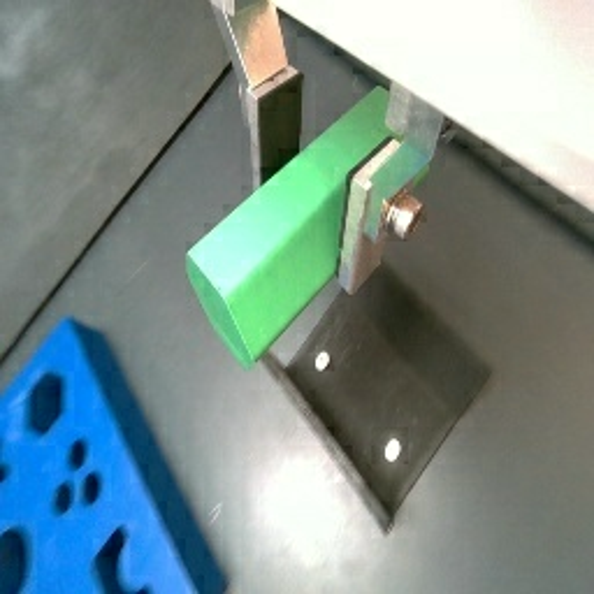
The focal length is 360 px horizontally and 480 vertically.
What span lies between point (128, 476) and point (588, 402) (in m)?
0.341

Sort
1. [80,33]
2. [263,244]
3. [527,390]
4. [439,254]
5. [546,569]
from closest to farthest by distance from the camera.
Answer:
[263,244], [546,569], [527,390], [439,254], [80,33]

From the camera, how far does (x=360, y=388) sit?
0.292m

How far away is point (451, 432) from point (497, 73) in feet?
0.826

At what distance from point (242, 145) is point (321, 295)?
0.164 meters

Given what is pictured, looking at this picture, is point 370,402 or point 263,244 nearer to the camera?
point 263,244

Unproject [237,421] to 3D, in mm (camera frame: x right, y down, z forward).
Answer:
(-46, 80, 320)

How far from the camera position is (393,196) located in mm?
119

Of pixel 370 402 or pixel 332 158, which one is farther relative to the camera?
pixel 370 402

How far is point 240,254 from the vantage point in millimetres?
129

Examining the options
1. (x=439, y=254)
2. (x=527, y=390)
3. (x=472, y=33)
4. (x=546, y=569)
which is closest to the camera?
(x=472, y=33)

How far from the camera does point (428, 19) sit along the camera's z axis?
6.7 cm

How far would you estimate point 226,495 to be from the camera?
306 mm

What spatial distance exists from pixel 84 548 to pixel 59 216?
26.4cm

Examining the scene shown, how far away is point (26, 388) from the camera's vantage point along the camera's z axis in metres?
0.329

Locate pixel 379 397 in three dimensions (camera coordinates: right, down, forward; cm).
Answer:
(7.1, 5.8, 28.7)

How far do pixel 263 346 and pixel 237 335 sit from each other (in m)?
0.011

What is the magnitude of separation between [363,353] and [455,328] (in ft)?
0.247

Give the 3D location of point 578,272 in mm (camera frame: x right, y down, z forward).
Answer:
(223, -16, 278)

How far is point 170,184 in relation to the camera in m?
0.411

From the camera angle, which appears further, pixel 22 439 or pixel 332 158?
pixel 22 439

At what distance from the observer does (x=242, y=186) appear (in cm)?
38.4

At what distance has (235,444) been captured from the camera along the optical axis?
0.315 m
